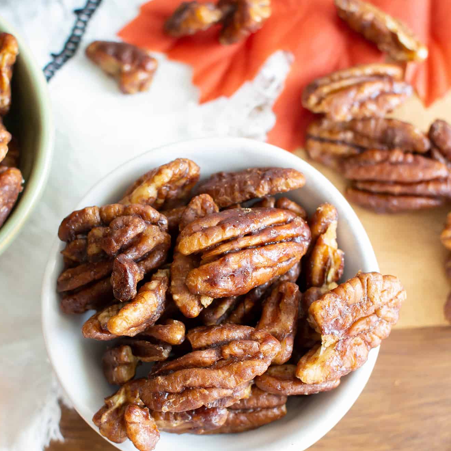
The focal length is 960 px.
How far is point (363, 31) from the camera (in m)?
0.302
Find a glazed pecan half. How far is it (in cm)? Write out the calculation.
Location: (243, 250)
Edge pixels: (189, 273), (308, 232)
Size in pixels = √((308 - 189)² + (273 - 232)²) = 126 px
Real size ≈ 3.0 cm
Distance from the camera = focal length × real size / size in pixels = 960 × 3.0 / 126 = 22.9 cm
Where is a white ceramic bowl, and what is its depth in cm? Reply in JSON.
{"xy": [212, 446], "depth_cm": 24.7}
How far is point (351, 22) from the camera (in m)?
0.302
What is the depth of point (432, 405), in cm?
28.8
